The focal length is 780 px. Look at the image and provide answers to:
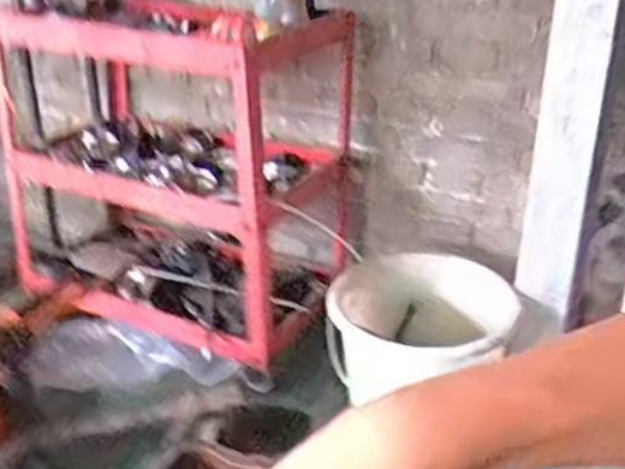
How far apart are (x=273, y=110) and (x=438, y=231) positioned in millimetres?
533

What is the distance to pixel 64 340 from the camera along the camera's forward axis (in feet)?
6.330

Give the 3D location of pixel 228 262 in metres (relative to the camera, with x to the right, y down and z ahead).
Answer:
(-0.232, 0.078, 2.155)

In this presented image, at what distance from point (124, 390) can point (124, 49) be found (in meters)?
0.777

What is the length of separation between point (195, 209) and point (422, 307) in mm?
536

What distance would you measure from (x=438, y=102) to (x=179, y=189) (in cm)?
65.0

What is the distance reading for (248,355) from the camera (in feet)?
5.743

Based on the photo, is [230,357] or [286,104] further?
[286,104]

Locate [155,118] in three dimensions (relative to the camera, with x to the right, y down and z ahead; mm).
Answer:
(-423, -313, 2091)

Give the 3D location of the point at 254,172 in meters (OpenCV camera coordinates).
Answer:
(-0.113, -0.120, 1.514)

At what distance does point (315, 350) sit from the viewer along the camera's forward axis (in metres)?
1.926

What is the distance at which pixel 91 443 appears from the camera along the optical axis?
1.490 meters

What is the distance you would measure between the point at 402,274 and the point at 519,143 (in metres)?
0.472

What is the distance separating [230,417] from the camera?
4.935 feet

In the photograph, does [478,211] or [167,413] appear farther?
[478,211]

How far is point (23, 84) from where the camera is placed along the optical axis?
193.5 cm

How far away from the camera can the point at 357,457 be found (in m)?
0.273

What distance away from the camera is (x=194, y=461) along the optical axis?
1476 millimetres

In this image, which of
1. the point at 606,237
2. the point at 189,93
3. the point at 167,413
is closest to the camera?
the point at 167,413

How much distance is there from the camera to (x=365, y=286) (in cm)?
172.5

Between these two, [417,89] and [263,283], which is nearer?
[263,283]

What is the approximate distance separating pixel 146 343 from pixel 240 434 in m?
0.483

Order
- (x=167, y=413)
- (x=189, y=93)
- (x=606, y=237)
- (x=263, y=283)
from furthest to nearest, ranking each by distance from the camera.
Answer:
(x=189, y=93) → (x=606, y=237) → (x=263, y=283) → (x=167, y=413)
